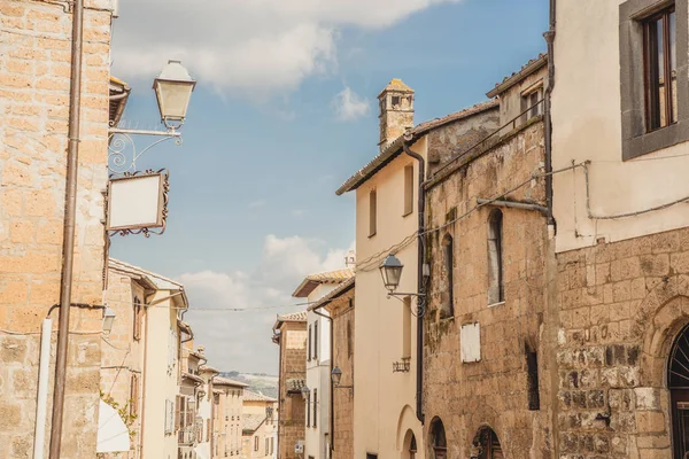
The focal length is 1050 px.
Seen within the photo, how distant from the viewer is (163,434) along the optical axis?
34781mm

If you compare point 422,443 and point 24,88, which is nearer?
point 24,88

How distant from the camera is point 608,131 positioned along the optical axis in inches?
491

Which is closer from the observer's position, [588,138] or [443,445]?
[588,138]

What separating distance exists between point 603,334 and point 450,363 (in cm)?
630

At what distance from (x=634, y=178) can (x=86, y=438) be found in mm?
6540

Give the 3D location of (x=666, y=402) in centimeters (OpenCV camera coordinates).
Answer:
(351, 188, 1148)

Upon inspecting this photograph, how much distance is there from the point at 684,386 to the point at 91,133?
683 cm

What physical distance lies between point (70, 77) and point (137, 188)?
132cm

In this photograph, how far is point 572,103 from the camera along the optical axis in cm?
1335

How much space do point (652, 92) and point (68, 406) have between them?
23.6ft

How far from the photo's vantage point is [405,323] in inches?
859

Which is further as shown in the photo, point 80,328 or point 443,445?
point 443,445

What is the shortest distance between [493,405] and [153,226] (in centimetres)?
760

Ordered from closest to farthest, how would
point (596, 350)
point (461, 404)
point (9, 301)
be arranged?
point (9, 301)
point (596, 350)
point (461, 404)

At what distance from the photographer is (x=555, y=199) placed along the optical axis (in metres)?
13.6

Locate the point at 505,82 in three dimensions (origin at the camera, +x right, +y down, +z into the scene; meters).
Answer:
(2.89, -2.64, 18.89)

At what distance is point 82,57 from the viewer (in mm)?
10766

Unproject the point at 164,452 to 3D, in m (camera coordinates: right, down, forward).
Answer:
(-6.06, 7.54, 35.59)

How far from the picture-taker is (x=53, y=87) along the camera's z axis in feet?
35.2

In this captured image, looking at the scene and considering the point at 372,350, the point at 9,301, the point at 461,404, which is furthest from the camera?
the point at 372,350

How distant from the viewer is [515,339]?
1541 centimetres

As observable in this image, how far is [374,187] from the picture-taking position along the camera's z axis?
2498cm
